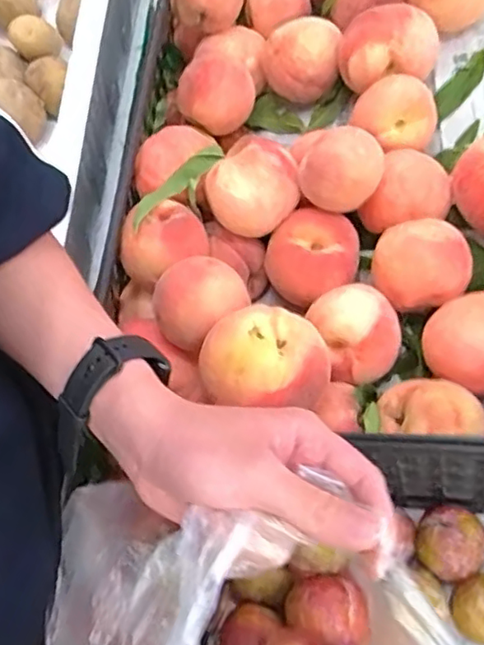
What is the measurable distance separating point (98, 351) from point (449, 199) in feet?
1.066

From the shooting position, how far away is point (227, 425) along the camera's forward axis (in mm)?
297

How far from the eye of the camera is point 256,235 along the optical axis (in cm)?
51.1

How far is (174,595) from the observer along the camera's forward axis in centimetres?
30.8

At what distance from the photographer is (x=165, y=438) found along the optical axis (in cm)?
29.5

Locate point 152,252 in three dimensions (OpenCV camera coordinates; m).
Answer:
(-0.070, -0.053, 0.477)

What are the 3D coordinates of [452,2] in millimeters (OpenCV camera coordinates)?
(181, -279, 576)

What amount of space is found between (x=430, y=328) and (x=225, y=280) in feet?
0.492

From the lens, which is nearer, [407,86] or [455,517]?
[455,517]

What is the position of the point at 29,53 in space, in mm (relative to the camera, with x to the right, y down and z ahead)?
(-272, -342, 781)

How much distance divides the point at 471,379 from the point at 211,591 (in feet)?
0.840

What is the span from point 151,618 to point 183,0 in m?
0.536

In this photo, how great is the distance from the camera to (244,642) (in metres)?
0.355

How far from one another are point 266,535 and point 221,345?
14.1 cm

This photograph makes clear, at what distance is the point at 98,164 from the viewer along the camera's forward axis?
748mm

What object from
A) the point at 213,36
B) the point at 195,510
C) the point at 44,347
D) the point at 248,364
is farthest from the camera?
the point at 213,36

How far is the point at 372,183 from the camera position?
18.45 inches

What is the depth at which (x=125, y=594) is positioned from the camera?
12.35 inches

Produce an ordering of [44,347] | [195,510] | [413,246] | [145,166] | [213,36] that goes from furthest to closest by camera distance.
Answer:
[213,36] > [145,166] > [413,246] > [44,347] > [195,510]

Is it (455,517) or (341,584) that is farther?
(455,517)

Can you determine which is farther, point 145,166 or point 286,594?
point 145,166

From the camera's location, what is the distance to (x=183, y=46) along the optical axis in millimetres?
672

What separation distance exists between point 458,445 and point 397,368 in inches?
5.49
